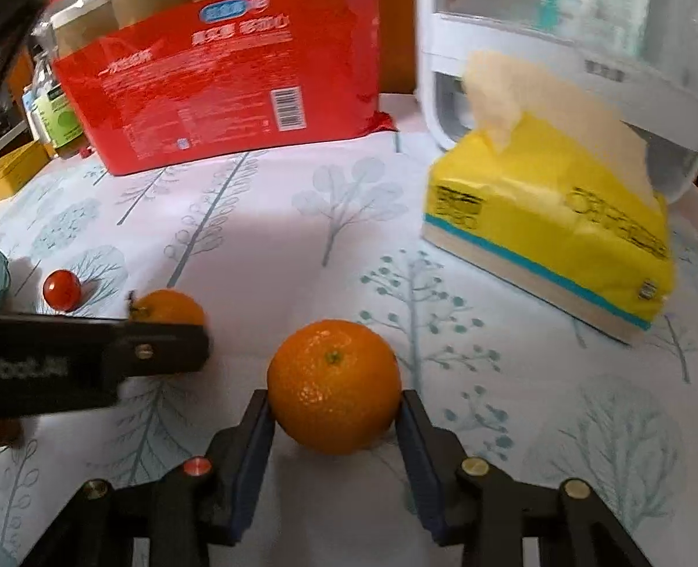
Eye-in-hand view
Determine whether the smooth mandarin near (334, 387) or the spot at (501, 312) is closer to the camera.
The smooth mandarin near (334, 387), by the look of it.
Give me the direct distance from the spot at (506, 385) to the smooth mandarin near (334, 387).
8.1 cm or so.
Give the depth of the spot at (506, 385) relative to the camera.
Estimated at 13.6 cm.
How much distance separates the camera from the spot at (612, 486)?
Maybe 9.8 cm.
